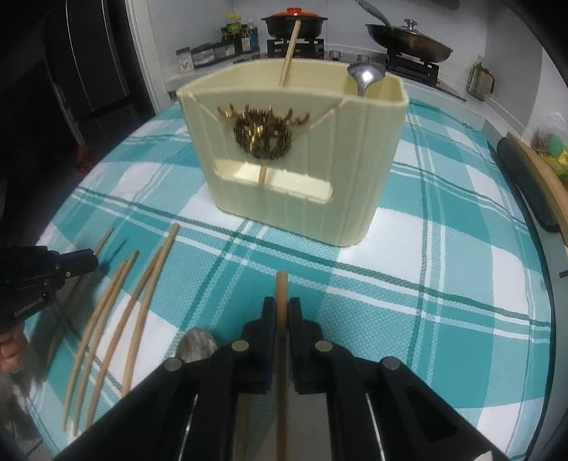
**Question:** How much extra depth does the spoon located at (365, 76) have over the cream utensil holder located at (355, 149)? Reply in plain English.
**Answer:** 0.030 m farther.

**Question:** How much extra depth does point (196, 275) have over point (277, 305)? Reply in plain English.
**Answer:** 0.049 m farther.

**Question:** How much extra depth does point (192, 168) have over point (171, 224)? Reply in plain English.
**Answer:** 0.051 m farther.

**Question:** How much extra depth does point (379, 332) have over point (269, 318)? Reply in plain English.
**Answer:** 0.039 m farther.

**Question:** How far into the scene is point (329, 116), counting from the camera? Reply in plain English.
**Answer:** Looks like 0.093 m.

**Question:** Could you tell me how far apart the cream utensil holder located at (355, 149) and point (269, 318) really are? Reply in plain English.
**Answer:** Roughly 0.096 m.

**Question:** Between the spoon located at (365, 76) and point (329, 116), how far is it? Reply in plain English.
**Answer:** I get 0.101 m.

